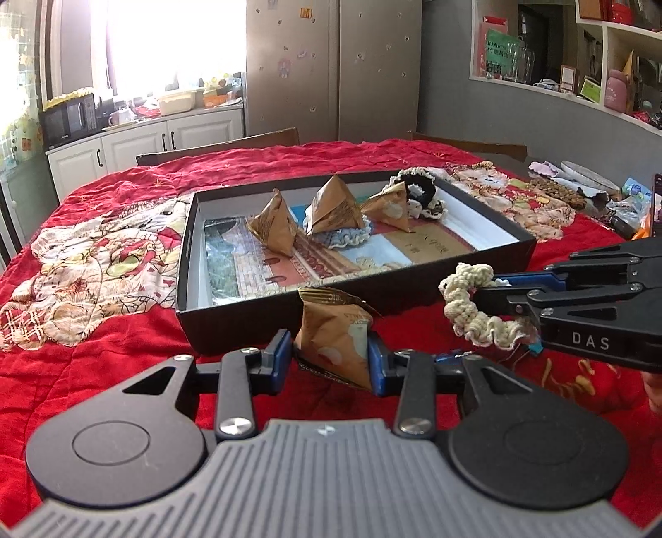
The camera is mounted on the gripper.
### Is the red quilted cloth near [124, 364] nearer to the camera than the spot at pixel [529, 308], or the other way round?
The spot at pixel [529, 308], by the look of it.

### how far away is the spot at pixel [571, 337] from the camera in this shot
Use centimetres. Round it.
It's roughly 11 centimeters from the lens.

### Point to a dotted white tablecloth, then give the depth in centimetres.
This image doesn't seem to have a dotted white tablecloth in it.

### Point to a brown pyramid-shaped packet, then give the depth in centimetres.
[335, 344], 14 centimeters

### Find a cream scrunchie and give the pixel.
[468, 308]

